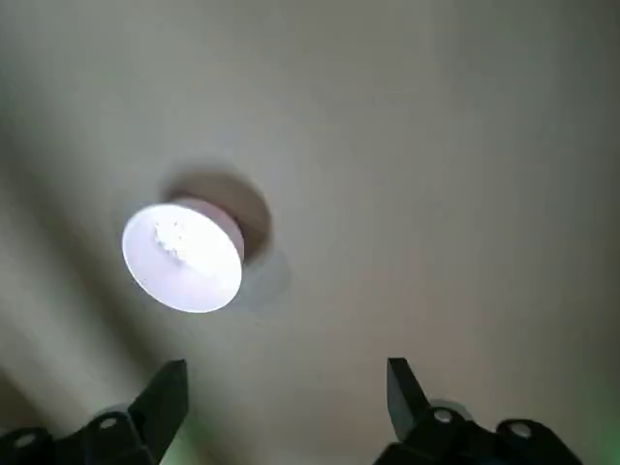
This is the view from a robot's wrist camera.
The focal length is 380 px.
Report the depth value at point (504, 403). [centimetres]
43.2 cm
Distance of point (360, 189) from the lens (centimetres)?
33.9 cm
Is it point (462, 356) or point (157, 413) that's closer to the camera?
Point (157, 413)
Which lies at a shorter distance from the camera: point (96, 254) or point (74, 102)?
Point (74, 102)
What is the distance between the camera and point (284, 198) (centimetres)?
35.4 cm
